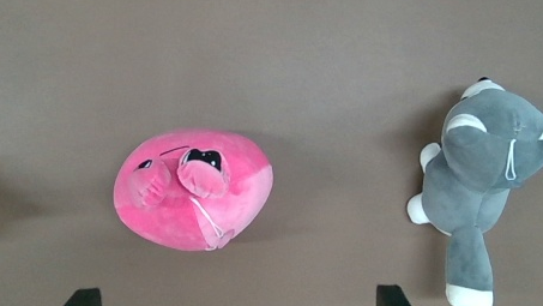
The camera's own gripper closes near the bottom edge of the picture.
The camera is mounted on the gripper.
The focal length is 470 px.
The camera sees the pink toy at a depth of 46.6cm.
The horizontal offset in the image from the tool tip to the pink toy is 6.2cm left.
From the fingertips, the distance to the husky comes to 43.7cm.
